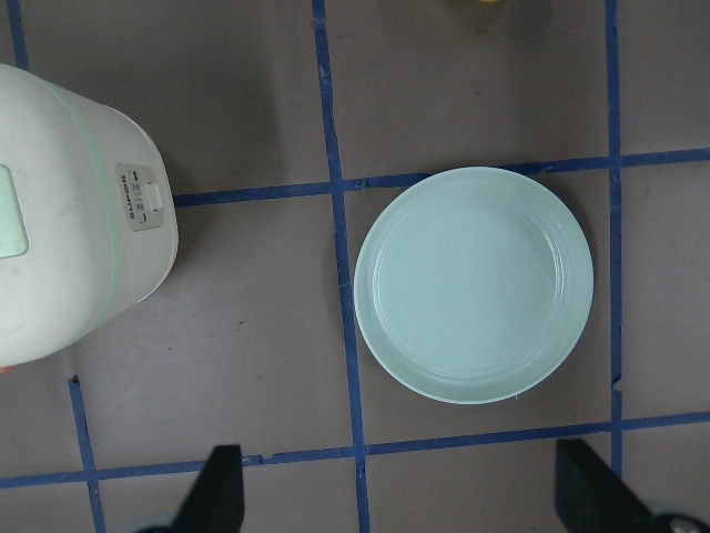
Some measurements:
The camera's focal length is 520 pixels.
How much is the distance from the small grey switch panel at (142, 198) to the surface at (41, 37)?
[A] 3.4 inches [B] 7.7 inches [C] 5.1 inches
B
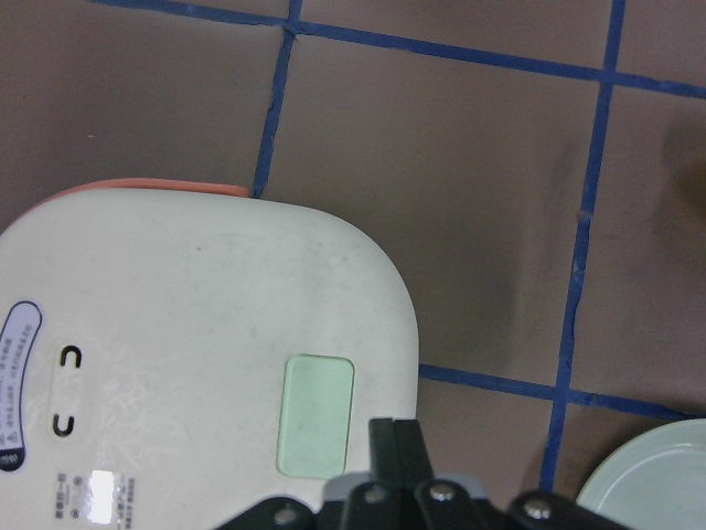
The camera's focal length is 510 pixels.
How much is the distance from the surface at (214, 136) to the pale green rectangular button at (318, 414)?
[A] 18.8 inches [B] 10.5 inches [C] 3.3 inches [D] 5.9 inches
B
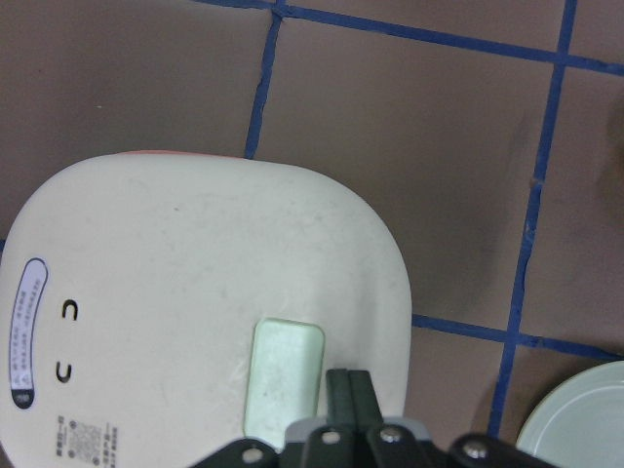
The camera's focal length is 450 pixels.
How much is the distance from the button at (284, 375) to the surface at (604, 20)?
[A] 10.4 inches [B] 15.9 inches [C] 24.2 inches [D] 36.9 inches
B
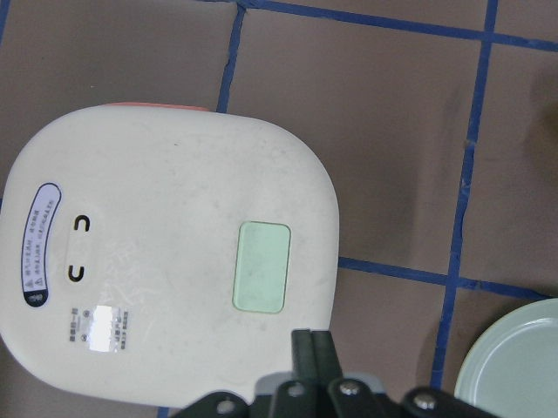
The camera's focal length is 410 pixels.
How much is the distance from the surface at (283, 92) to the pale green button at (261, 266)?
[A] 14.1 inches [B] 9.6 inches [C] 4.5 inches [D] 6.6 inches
B
